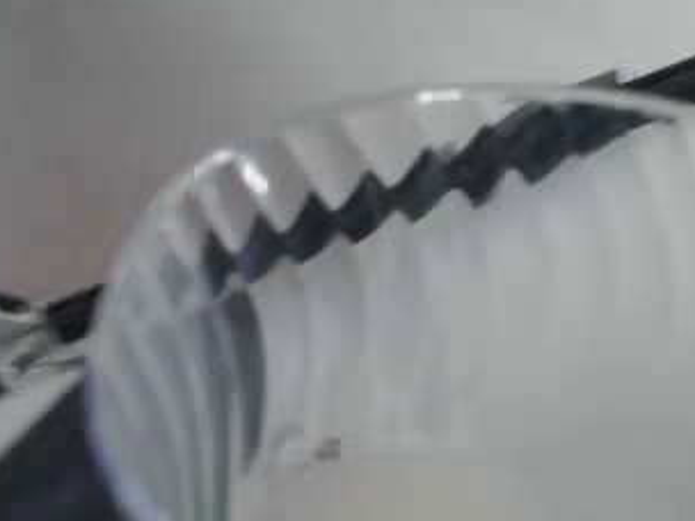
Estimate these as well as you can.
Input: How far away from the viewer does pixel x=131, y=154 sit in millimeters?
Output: 900 millimetres
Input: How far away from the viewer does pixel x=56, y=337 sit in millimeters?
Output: 882 millimetres
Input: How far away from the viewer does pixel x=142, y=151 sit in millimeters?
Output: 899 millimetres
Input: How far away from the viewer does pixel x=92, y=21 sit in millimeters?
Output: 892 millimetres
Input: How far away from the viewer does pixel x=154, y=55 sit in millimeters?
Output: 888 millimetres
